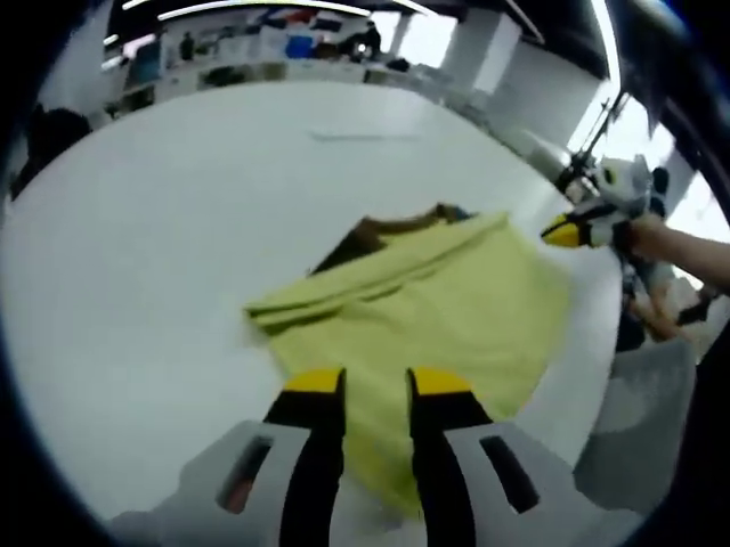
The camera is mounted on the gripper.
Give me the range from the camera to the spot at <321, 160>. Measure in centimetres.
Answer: I'd say 31.3 centimetres.
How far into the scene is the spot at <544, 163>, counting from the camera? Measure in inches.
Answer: Maybe 64.2 inches.
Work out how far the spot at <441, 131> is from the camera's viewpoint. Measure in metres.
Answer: Roughly 0.576 metres from the viewpoint.
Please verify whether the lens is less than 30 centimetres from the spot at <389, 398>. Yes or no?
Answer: Yes
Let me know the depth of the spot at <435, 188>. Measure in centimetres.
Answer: Roughly 34.1 centimetres from the viewpoint.
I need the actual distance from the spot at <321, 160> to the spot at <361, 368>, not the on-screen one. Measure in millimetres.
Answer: I get 281 millimetres.
